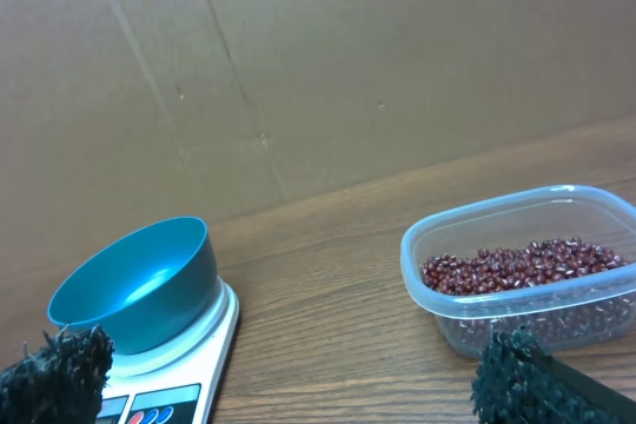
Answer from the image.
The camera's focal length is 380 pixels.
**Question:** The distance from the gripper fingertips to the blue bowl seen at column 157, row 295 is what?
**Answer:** 10.3 inches

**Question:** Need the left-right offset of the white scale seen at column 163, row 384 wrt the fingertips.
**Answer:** 4.8 inches to the left

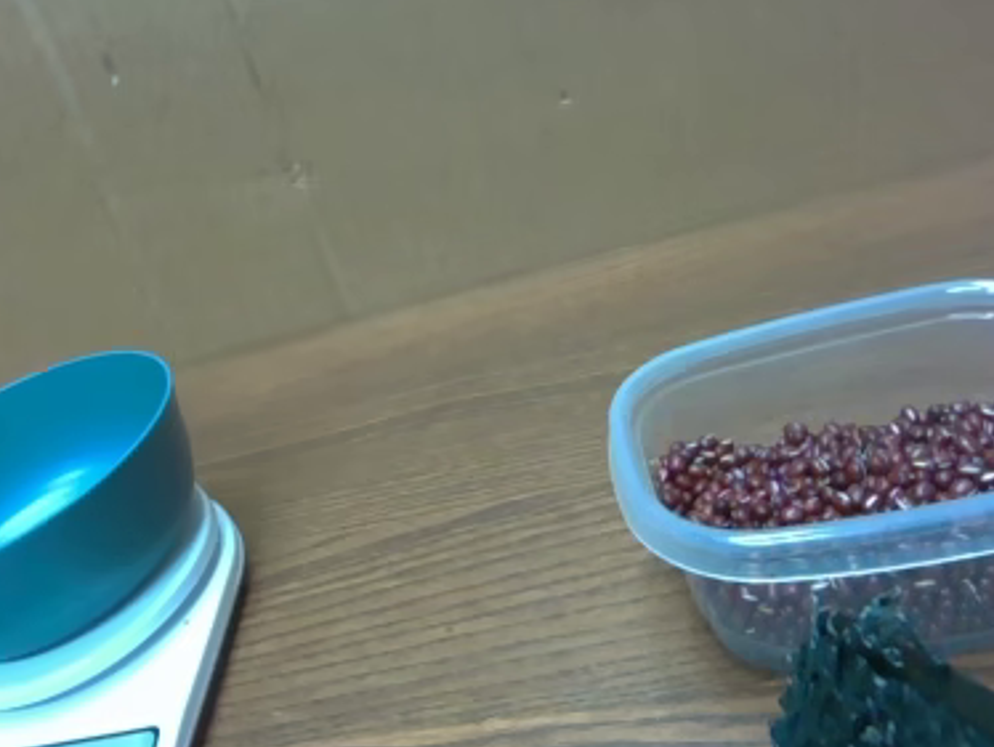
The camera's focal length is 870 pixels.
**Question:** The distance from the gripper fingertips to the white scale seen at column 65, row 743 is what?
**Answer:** 11.6 inches

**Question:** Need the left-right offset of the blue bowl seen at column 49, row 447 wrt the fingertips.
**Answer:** 7.1 inches to the left

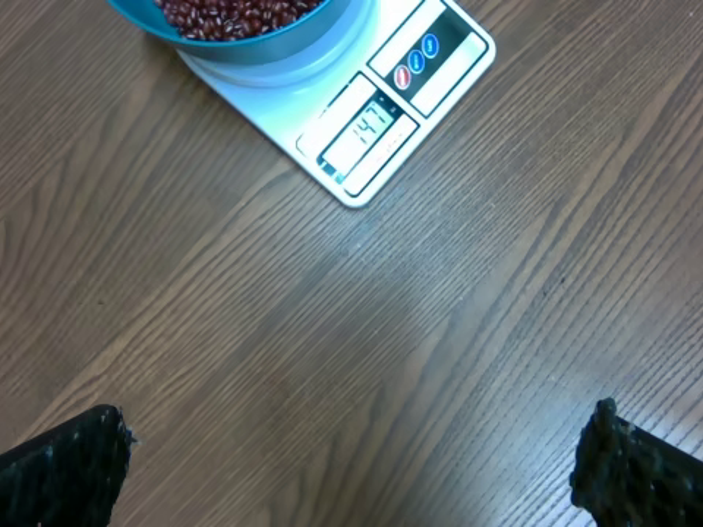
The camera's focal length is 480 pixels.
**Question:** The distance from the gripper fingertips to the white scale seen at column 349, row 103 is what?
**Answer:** 10.5 inches

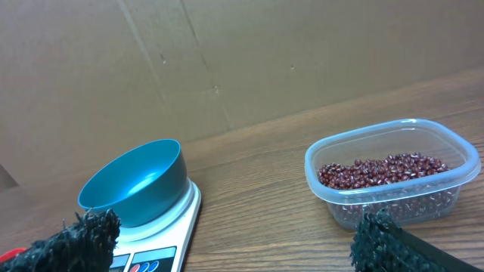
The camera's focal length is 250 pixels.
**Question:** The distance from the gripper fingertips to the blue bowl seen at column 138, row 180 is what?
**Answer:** 16.2 inches

